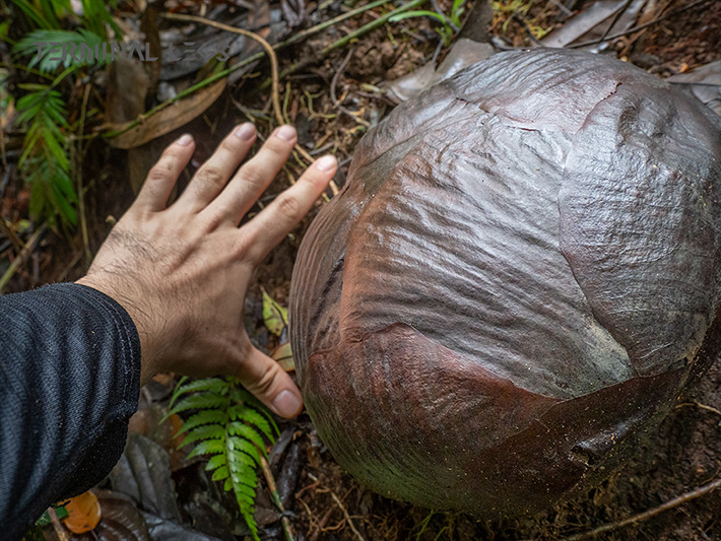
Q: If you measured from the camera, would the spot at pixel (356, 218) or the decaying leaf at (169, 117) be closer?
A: The spot at pixel (356, 218)
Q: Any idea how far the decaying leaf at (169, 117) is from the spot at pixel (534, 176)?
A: Around 382 millimeters
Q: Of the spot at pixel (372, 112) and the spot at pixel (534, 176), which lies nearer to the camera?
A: The spot at pixel (534, 176)
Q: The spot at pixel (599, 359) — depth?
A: Around 334 millimeters
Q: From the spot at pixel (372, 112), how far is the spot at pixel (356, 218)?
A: Around 202 millimeters
